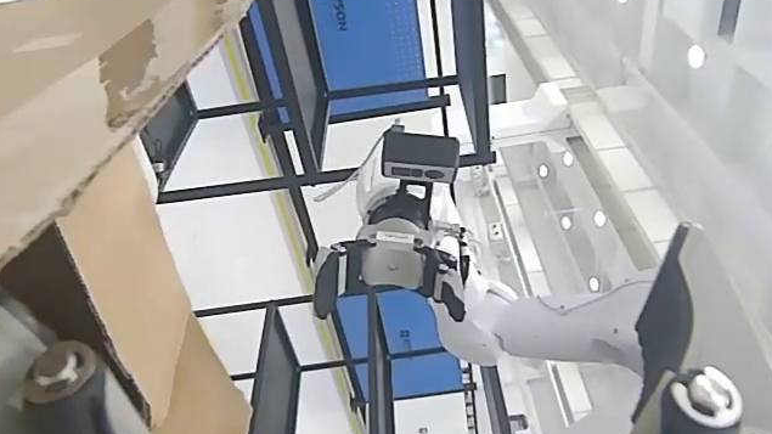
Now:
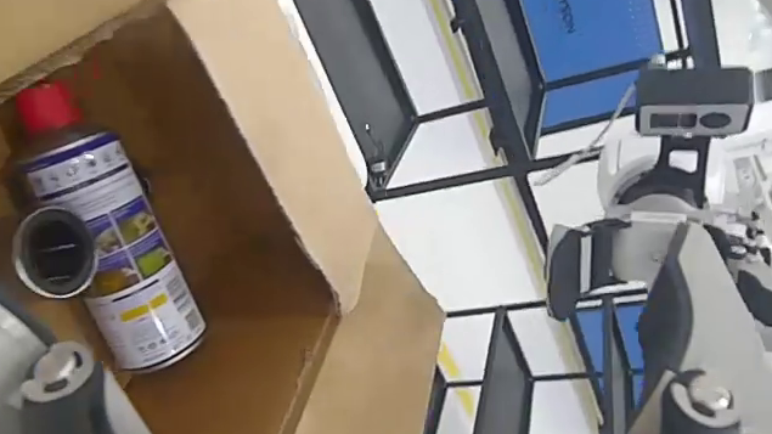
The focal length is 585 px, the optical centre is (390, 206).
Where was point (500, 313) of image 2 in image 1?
[271, 307]
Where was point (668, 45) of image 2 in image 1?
[426, 49]
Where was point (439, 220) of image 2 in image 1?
[204, 206]
